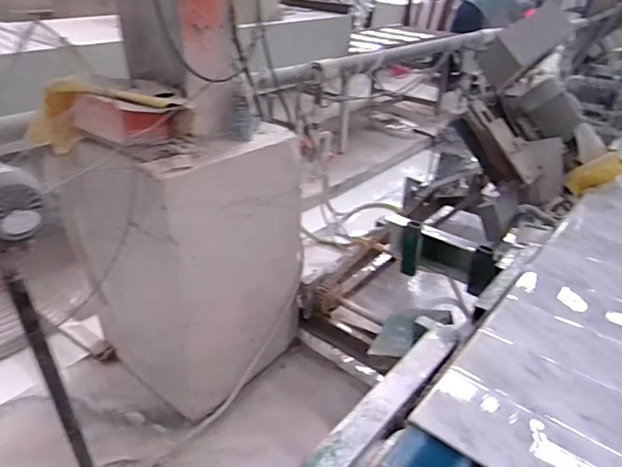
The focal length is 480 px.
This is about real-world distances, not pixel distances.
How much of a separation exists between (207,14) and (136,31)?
301 mm

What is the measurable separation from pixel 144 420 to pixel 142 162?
921 millimetres

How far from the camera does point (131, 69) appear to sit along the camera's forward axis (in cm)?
153.4

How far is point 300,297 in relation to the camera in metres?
1.881

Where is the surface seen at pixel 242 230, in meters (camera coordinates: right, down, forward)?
(-0.220, -0.010, 1.551)

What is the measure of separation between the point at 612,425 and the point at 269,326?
46.22 inches

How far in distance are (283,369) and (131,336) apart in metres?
0.568

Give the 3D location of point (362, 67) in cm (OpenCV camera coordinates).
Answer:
(24.3, -78.1, 226.8)

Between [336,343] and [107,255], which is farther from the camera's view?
[336,343]

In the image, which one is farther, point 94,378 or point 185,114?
point 94,378

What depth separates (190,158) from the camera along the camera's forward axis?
1.313m

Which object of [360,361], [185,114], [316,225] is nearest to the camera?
[185,114]

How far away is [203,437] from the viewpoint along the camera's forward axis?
5.290 feet

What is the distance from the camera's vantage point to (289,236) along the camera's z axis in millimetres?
1678

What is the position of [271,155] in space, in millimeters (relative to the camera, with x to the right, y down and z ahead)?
(-122, -241, 1501)

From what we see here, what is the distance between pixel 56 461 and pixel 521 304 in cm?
137.5

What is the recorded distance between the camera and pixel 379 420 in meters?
0.859

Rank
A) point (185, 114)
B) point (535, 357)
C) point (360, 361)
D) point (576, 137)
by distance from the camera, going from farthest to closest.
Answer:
point (360, 361) > point (576, 137) > point (185, 114) > point (535, 357)

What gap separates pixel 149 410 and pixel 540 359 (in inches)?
52.00

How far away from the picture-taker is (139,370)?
1759 mm

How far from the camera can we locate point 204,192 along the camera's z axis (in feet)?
4.665

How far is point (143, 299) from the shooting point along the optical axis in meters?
1.529
